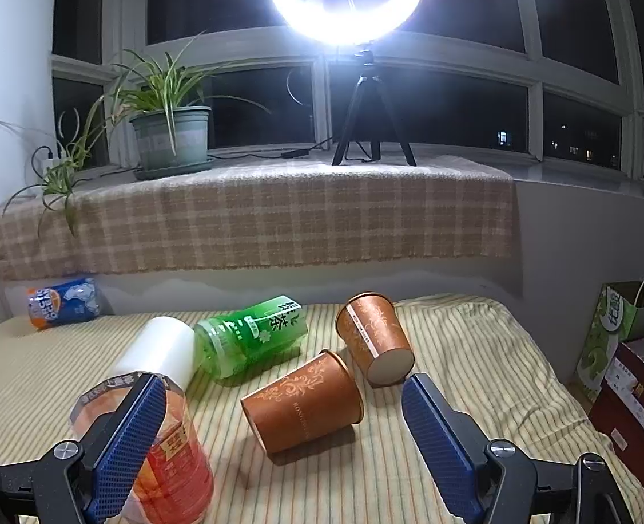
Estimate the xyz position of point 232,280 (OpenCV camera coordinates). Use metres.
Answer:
(-0.132, 0.027, 0.508)

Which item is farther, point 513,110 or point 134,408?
point 513,110

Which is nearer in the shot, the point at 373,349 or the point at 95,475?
the point at 95,475

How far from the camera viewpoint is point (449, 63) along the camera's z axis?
1.104m

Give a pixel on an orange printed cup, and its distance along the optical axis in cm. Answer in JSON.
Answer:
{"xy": [171, 469], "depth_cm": 16.8}

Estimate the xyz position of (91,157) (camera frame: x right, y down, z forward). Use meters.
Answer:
(-0.803, -0.389, 1.015)

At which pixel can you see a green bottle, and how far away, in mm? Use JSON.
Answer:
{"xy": [254, 335], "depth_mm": 352}

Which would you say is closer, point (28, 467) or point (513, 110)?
point (28, 467)

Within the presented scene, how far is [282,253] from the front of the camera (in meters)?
0.495

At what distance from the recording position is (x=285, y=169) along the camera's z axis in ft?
1.613

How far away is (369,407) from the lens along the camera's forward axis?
12.29 inches

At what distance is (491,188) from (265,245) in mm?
347

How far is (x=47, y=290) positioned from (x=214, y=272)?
0.279 metres

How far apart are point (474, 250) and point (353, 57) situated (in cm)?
89.2

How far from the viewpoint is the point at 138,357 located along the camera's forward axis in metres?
0.272

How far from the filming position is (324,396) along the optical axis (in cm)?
25.4

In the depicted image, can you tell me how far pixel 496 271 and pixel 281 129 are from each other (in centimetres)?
91.3

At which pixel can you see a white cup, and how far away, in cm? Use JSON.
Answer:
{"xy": [163, 349], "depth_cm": 29.1}

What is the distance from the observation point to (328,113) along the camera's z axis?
113.4 centimetres

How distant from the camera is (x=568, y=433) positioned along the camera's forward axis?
244 millimetres
